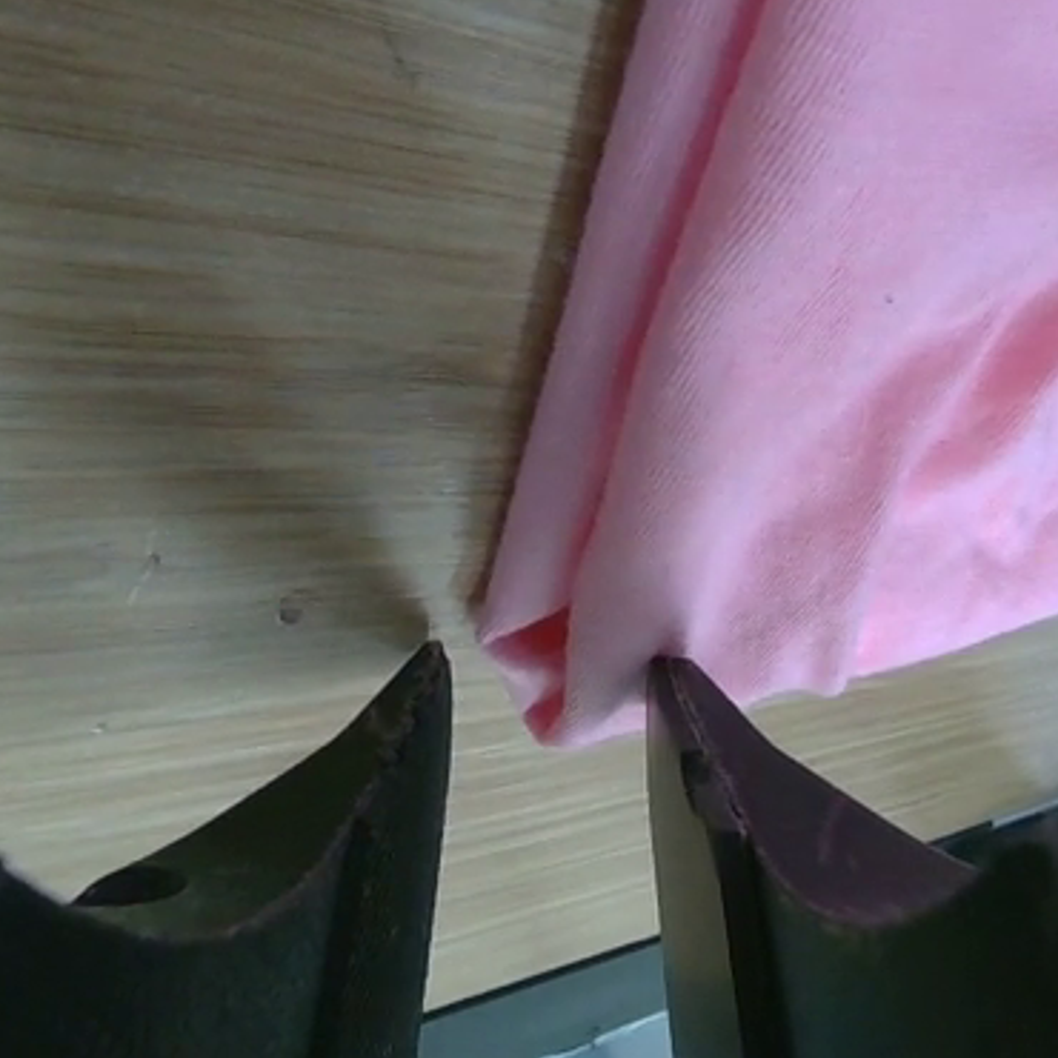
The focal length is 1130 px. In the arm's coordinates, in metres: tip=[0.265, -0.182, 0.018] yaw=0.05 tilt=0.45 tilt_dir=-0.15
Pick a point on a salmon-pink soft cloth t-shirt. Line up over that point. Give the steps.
Salmon-pink soft cloth t-shirt: pixel (1039, 247)
Spot straight below the gripper: (555, 661)
Offset right in the image ≈ 0.051 m
Offset up in the image ≈ 0.057 m
Image right, in the arm's axes = (cos(yaw), sin(yaw)) = (cos(0.05), sin(0.05)) = (0.999, 0.050)
Image up, in the arm's axes = (-sin(yaw), cos(yaw)) = (-0.050, 0.999)
Move = offset right × image right + offset up × image up = 0.051 × (0.999, 0.050) + 0.057 × (-0.050, 0.999) = (0.048, 0.059) m
Target = tip + move = (0.265, -0.182) + (0.048, 0.059) = (0.313, -0.123) m
Distance to move = √(0.048² + 0.059²) = 0.076 m
Lined up before moving (within 0.02 m)? 0.076 ≥ 0.02, so no
